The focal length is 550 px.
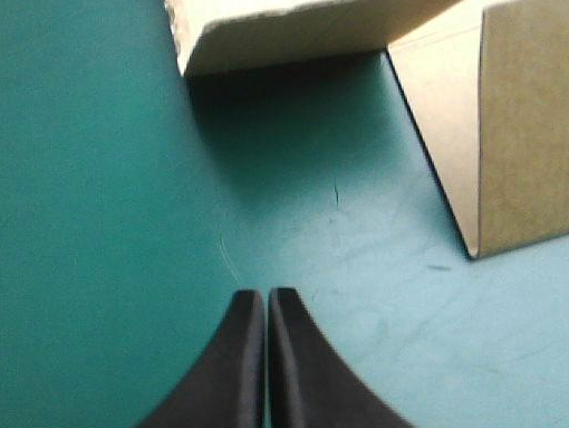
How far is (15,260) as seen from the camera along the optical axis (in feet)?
0.79

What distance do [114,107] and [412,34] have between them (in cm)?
14.5

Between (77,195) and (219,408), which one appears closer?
(219,408)

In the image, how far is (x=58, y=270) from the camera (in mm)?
238

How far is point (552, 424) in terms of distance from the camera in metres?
0.21

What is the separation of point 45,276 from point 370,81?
16.9cm

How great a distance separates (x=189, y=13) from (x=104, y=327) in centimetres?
14.7

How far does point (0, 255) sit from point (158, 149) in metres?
0.08

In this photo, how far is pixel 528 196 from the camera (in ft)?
0.73

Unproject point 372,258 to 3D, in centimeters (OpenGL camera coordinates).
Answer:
(3.6, -1.8, -23.2)

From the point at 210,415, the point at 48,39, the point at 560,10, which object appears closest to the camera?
the point at 210,415

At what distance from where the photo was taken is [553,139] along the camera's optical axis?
0.21 meters

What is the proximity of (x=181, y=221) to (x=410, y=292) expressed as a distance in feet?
0.33

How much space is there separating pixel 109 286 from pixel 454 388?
0.471 feet

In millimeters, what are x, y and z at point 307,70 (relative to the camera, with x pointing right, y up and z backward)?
(11, 67, -258)

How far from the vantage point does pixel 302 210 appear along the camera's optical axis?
0.784 feet

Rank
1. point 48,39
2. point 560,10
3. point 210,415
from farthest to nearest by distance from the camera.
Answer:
point 48,39 > point 560,10 > point 210,415

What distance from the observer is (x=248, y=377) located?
8.3 centimetres

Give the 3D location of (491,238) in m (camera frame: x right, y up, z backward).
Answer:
(0.083, -0.010, -0.228)

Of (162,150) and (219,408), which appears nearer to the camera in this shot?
(219,408)

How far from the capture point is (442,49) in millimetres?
255

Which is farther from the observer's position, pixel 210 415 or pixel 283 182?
pixel 283 182

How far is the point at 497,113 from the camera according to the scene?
20.7 cm
